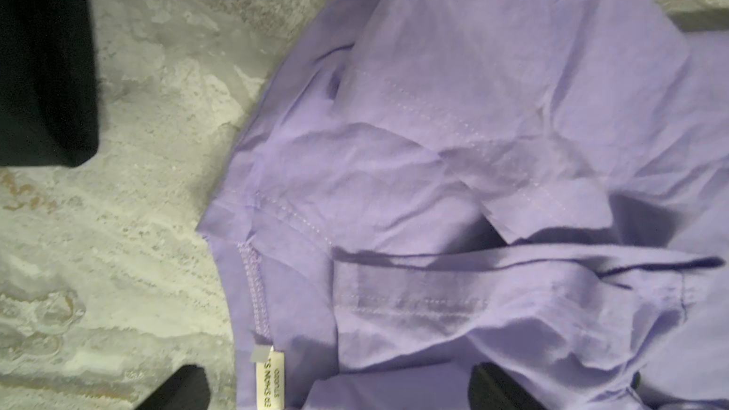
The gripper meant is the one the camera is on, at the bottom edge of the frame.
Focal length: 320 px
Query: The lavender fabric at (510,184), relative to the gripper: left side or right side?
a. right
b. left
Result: a. right
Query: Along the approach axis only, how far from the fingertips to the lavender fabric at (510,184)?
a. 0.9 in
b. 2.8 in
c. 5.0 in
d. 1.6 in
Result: b. 2.8 in
